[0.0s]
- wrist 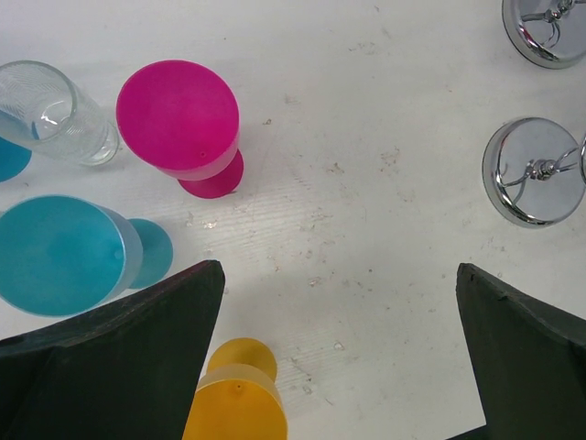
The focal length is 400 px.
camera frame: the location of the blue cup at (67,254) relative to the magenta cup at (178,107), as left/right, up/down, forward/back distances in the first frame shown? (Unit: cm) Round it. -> 9 cm to the left, 11 cm down and 1 cm forward.
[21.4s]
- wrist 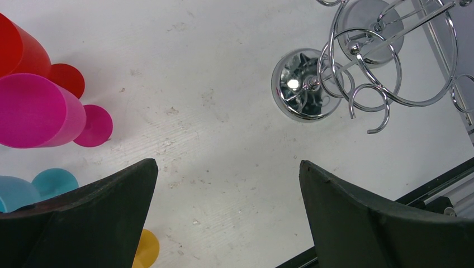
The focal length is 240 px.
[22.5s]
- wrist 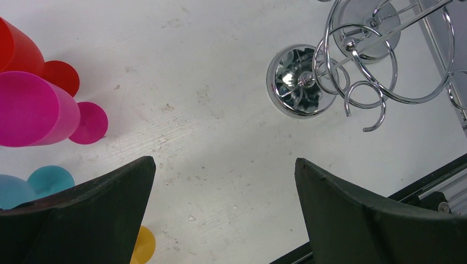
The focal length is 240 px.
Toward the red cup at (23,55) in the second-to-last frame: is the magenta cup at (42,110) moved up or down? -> Up.
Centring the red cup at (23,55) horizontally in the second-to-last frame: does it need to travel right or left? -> Right.
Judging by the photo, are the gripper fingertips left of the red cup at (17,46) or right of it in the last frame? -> Right.
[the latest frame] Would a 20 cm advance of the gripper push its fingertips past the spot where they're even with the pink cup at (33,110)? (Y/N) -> Y.
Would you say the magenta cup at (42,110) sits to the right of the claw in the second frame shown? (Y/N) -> N.
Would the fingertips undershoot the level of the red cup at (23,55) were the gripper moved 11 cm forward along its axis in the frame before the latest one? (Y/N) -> Y.
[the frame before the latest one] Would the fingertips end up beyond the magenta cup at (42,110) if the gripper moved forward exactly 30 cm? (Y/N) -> Y.
